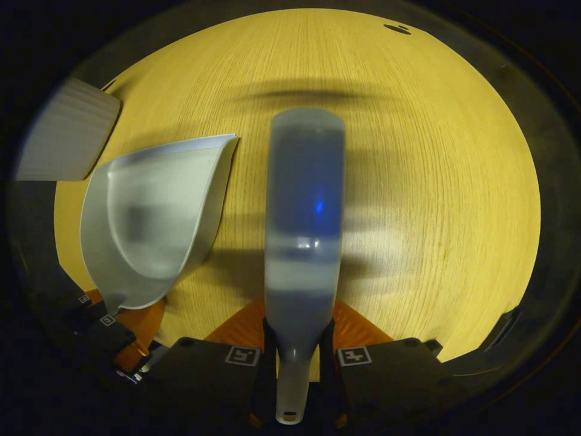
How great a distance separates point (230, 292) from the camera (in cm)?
14.1

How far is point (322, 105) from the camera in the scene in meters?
0.126

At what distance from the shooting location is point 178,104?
5.76 inches

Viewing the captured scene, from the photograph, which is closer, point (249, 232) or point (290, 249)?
point (290, 249)

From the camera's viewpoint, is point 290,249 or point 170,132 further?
point 170,132

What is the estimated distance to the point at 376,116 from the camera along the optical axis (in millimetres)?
121

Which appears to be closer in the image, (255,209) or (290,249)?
(290,249)

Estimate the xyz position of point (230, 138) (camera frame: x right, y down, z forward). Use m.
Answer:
(-0.048, -0.071, 0.137)

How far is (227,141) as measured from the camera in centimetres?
12.4

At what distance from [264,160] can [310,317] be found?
0.120 metres

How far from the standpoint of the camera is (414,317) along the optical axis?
0.119 meters

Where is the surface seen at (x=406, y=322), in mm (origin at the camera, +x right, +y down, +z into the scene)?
(99, 101, 120)

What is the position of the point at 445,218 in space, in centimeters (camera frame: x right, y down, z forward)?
(12.0, 0.0, 11.5)

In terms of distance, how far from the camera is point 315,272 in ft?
0.289

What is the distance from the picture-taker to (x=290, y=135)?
8.6 cm

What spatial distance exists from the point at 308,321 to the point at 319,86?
0.630 ft

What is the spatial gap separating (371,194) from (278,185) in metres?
0.070

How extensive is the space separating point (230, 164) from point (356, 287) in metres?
0.141

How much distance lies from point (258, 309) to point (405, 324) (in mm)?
125

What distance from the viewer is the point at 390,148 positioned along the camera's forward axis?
121 millimetres

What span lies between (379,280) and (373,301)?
2.0 centimetres
